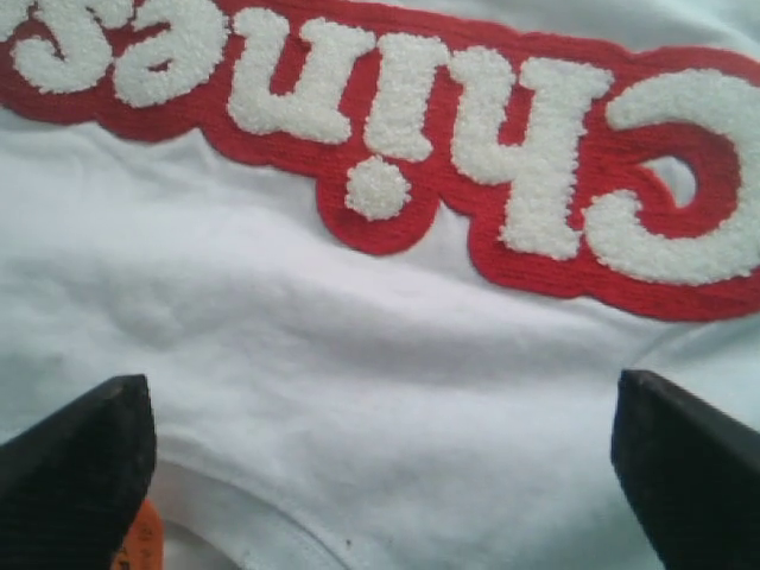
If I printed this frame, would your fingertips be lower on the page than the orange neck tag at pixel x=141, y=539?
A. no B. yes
A.
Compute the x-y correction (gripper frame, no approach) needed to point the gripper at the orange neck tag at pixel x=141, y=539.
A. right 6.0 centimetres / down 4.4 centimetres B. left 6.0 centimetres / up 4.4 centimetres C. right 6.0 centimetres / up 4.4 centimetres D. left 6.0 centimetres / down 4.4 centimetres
D.
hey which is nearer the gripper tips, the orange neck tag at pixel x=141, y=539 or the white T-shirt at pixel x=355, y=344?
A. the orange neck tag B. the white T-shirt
B.
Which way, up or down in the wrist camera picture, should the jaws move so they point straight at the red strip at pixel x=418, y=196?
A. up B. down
A.
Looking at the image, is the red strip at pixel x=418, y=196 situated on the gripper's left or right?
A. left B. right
B.
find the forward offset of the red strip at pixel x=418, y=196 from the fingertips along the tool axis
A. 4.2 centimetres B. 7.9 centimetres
B.
